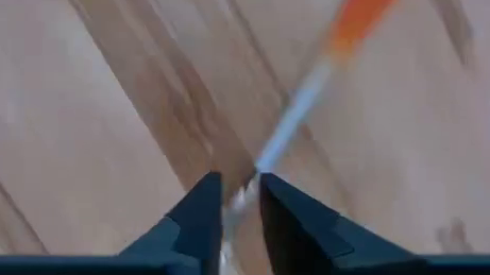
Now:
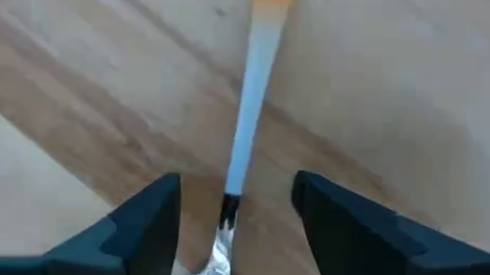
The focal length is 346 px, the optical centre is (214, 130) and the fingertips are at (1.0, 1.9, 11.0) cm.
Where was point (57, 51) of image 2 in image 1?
[166, 21]
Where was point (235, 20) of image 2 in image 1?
[302, 52]
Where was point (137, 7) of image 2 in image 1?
[239, 17]
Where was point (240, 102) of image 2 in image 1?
[283, 117]
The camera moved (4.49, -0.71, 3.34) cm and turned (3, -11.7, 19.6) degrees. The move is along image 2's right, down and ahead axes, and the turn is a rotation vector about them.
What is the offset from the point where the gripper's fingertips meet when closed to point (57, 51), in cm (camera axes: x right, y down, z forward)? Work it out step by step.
In image 1: (166, 21)
Lens distortion: small
Without the rotation = (166, 21) rotated by (-3, 11.7, -19.6) degrees = (206, 52)
Shift in x = 206 - 57 = 149 px
Pixels from centre = 206 - 214 = -8 px
Depth = (focal length × move right - pixels from centre × move ahead) / shift = (346 × 4.49 - (-8) × 3.34) / 149 = (1553.54 - (-26.72)) / 149 = 1580.26 / 149 = 10.6 cm
Right of the camera = (x - centre x) × depth / focal length = (57 - 214) × 10.6 / 346 = -4.8 cm
Down from the camera = (y - centre y) × depth / focal length = (51 - 130) × 10.6 / 346 = -2.4 cm
From the fingertips = (right, down, depth) - fingertips = (-4.8, -2.4, 10.6) - (1.0, 1.9, 11.0) = (-5.8, -4.3, -0.4) cm
Is that point where the fingertips would close? no
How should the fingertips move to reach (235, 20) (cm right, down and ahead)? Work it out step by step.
In image 1: (302, 52)
Lens distortion: small
Without the rotation = (302, 52) rotated by (-3, 11.7, -19.6) degrees = (348, 27)
Shift in x = 348 - 235 = 113 px
Pixels from centre = 348 - 214 = 134 px
Depth = (focal length × move right - pixels from centre × move ahead) / shift = (346 × 4.49 - 134 × 3.34) / 113 = (1553.54 - 447.56) / 113 = 1105.98 / 113 = 9.8 cm
Right of the camera = (x - centre x) × depth / focal length = (235 - 214) × 9.8 / 346 = 0.6 cm
Down from the camera = (y - centre y) × depth / focal length = (20 - 130) × 9.8 / 346 = -3.1 cm
From the fingertips = (right, down, depth) - fingertips = (0.6, -3.1, 9.8) - (1.0, 1.9, 11.0) = (-0.4, -5.0, -1.2) cm
Is that point where the fingertips would close? no
